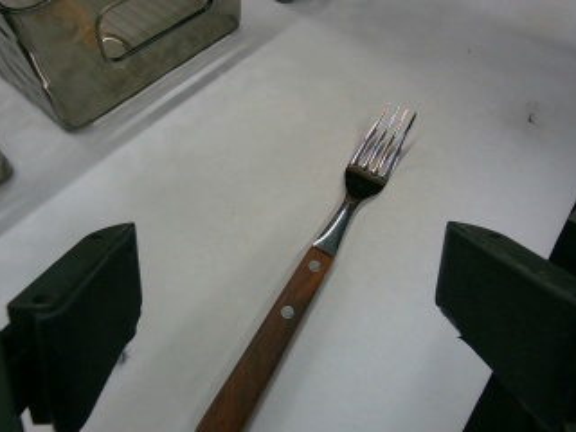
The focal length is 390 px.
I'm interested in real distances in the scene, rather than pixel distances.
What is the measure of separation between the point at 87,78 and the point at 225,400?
176 mm

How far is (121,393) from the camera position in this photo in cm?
15.8

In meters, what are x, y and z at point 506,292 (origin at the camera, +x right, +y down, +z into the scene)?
(0.042, 0.015, 0.079)

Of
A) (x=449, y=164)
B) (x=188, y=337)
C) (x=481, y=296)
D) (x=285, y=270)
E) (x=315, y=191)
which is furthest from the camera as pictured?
(x=449, y=164)

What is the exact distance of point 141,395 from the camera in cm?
15.9

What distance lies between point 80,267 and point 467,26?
0.354m

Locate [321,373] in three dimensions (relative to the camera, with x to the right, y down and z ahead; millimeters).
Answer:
(14, 70, 175)

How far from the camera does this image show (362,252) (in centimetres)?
20.8

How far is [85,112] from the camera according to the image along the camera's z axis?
0.214 metres

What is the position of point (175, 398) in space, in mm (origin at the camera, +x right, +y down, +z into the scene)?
(-48, 77, 161)

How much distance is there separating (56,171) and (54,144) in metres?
0.020

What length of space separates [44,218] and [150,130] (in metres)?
0.077

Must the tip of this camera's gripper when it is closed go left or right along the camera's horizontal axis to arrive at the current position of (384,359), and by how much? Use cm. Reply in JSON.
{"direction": "right", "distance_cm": 4.3}

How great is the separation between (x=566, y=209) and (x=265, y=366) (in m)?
0.201

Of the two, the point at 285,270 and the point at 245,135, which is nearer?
the point at 285,270

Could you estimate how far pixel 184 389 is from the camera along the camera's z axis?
0.163 metres

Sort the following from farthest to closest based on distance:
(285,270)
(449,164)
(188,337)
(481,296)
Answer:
(449,164), (285,270), (188,337), (481,296)

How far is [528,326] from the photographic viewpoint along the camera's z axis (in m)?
0.074

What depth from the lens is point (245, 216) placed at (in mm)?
209

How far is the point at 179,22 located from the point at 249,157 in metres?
0.093

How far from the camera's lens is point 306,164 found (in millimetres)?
232

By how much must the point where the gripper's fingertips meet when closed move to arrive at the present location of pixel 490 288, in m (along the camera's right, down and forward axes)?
(0.041, 0.007, -0.030)

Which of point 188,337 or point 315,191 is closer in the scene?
point 188,337

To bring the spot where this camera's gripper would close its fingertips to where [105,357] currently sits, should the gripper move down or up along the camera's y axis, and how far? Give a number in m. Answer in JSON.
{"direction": "down", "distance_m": 0.021}

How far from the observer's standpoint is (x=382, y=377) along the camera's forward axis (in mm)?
178

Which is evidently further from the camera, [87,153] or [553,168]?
[553,168]

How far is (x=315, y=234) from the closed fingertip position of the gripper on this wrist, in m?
0.097
